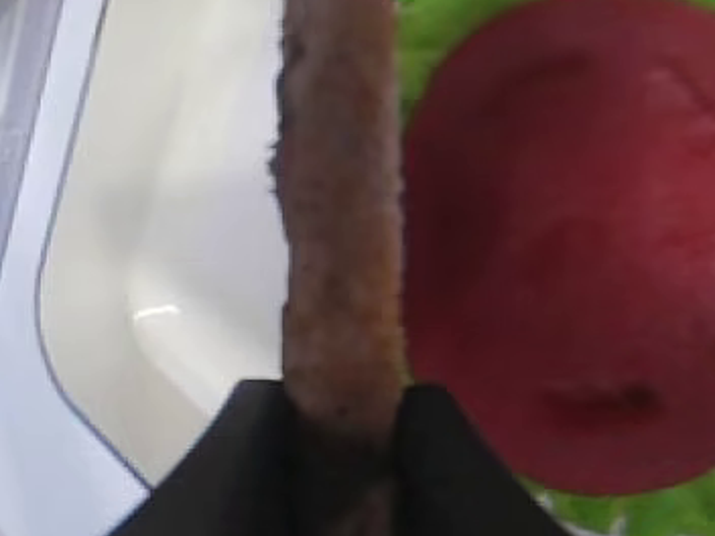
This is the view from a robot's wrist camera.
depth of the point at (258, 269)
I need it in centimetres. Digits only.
24.8
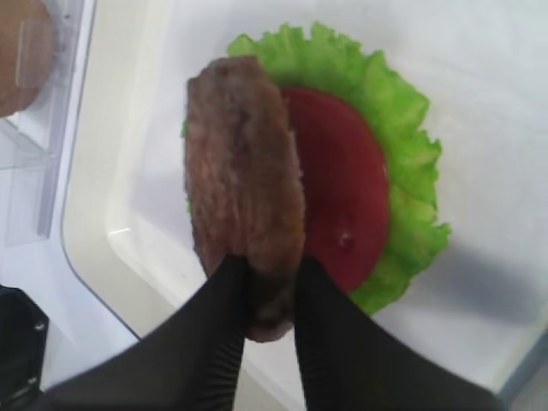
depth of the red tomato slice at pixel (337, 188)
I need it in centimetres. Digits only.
14.0
